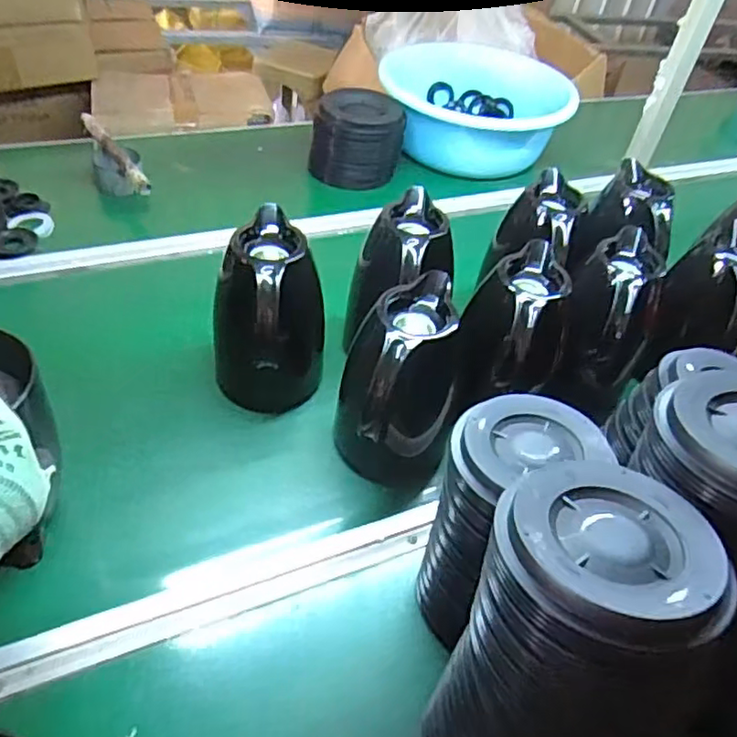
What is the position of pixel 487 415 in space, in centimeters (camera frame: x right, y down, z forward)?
(9.4, 3.7, 49.1)

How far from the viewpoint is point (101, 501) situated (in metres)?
0.636

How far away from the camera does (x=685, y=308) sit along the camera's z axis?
794 millimetres

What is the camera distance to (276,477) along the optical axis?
696 mm

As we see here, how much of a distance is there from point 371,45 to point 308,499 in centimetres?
161.5

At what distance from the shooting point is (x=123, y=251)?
966 millimetres

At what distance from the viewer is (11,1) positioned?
1.381 m

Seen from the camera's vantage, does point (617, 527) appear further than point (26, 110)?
No

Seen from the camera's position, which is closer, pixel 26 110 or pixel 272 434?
pixel 272 434

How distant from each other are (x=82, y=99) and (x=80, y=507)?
1302mm

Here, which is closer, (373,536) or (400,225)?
(373,536)

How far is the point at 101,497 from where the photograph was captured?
0.637m

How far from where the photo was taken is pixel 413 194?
0.740m

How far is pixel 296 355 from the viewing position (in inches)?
28.14

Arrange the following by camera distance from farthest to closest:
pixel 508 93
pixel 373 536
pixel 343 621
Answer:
pixel 508 93, pixel 373 536, pixel 343 621

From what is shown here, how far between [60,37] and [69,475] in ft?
4.230

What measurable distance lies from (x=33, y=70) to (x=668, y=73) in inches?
54.76

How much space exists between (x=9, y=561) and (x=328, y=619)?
0.298 metres

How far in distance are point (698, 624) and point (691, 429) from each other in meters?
0.121

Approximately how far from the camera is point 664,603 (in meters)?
0.298

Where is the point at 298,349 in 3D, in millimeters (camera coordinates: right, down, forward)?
(-80, -21, 715)

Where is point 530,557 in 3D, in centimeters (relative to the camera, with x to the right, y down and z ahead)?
(8.2, 9.6, 31.8)

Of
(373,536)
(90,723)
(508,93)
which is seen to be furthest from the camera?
(508,93)
